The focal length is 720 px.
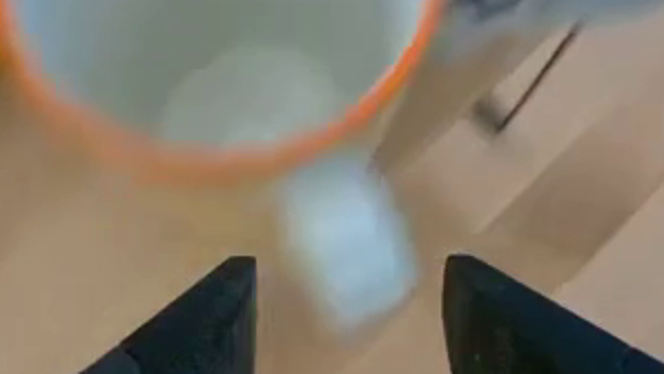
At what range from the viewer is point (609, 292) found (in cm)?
37.3

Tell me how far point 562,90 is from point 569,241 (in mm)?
84

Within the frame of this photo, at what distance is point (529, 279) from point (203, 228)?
207mm

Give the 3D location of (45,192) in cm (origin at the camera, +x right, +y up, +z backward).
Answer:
(-9.1, -0.2, -22.3)

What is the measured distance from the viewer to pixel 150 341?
0.076m

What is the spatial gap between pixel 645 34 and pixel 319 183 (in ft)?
1.125

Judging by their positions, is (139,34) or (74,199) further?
(74,199)

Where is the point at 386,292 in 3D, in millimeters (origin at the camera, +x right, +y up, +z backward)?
(10, -20, -139)

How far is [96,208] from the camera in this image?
0.223m

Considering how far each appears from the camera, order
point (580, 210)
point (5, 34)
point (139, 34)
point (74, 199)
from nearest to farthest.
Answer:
1. point (5, 34)
2. point (139, 34)
3. point (74, 199)
4. point (580, 210)

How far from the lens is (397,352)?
360 millimetres

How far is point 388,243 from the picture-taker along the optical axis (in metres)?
0.133

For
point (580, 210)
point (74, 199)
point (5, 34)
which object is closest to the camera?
point (5, 34)

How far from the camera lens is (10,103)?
0.755 ft

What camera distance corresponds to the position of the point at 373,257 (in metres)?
0.134

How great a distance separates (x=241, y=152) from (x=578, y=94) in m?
0.319

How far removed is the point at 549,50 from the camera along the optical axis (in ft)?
1.339

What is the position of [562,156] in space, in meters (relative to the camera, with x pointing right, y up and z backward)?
(0.121, 0.016, -0.392)

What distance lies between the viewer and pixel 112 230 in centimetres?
22.1

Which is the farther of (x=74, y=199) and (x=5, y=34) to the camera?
(x=74, y=199)

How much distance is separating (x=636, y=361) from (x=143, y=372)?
49 millimetres

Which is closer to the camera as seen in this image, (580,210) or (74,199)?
(74,199)

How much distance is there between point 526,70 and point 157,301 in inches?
10.49
